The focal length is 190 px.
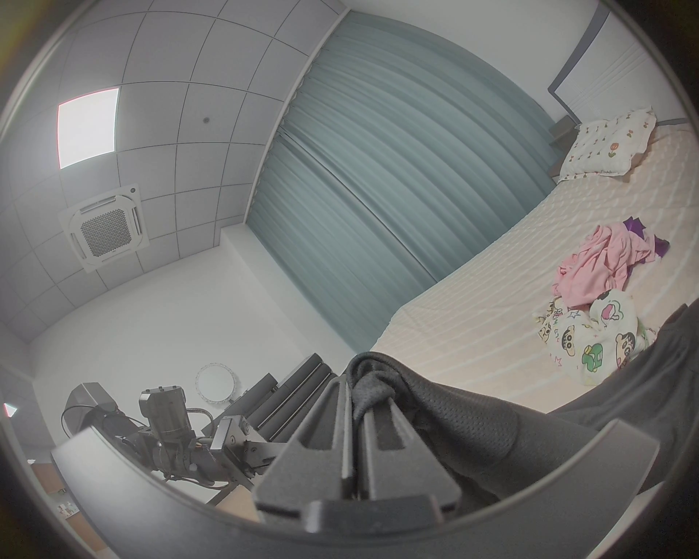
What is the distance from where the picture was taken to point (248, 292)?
2.704 metres

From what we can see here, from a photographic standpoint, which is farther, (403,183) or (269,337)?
(269,337)

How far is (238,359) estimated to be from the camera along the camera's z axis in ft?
6.934

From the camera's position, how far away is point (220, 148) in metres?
1.566

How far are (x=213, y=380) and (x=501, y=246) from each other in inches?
118.33

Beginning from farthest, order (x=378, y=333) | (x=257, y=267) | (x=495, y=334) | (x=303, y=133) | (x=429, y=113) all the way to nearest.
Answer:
1. (x=257, y=267)
2. (x=378, y=333)
3. (x=303, y=133)
4. (x=429, y=113)
5. (x=495, y=334)

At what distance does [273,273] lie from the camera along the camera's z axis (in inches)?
106.39

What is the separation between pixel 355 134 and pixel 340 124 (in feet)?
0.669

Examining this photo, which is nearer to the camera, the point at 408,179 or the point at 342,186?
the point at 408,179

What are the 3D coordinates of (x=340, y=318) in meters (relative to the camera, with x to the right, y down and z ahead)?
(-0.114, 0.536, 2.598)

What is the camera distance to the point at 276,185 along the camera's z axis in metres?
2.244

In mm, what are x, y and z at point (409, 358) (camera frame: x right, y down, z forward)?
(258, 336, 752)

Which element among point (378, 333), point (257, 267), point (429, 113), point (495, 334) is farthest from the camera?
point (257, 267)

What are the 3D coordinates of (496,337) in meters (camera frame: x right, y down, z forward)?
(0.425, 0.164, 0.443)

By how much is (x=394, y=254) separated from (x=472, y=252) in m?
0.724

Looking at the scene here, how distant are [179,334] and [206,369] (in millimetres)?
586

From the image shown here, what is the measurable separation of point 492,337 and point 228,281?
3141 millimetres

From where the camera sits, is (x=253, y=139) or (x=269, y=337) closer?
(x=253, y=139)

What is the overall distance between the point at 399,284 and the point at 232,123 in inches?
98.05

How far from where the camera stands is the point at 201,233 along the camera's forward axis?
2323 mm

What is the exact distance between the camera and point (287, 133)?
1.842 meters

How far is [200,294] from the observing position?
225.6cm

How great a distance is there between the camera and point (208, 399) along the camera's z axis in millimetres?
1647
